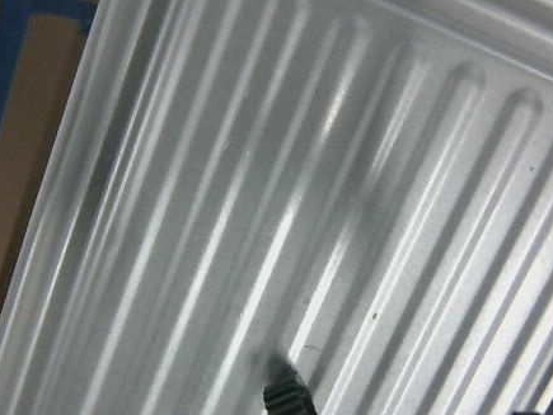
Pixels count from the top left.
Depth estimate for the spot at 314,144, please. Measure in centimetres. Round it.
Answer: 19 cm
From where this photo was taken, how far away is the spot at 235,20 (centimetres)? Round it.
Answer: 18 cm
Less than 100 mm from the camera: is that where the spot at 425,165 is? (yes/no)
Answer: no
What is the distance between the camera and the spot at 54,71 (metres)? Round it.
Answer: 0.19 m
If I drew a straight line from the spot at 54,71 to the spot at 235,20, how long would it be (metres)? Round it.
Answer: 0.06 m
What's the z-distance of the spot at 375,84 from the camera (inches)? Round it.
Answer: 7 in
